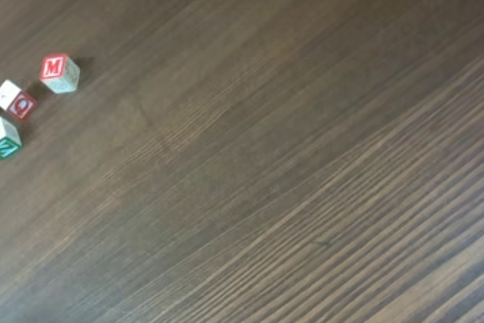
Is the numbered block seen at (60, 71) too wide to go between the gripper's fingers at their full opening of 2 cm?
Yes

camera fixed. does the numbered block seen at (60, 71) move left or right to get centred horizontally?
Right

